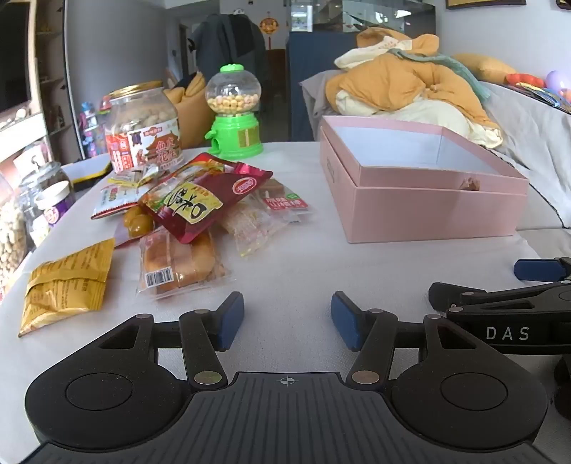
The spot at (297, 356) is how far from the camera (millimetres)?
136
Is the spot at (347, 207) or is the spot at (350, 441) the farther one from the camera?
spot at (347, 207)
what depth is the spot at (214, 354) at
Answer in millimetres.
71
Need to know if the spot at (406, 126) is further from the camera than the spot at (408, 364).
yes
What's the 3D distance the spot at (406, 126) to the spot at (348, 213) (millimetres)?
227
